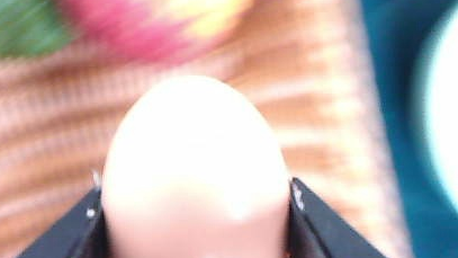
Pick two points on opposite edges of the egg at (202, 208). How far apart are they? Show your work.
Physical size ≈ 3.9 cm
Edge pixels: (102, 203), (288, 213)
Size in pixels = √((288 - 102)² + (213 - 203)²) = 186 px
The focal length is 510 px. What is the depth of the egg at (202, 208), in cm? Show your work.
Distance = focal length · physical size / size in pixels = 510 · 3.9 / 186 = 10.7 cm
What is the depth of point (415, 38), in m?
0.265
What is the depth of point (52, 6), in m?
0.207
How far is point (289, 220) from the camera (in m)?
0.109
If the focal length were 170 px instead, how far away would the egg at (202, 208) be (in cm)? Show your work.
Distance = focal length · physical size / size in pixels = 170 · 3.9 / 186 = 3.6 cm
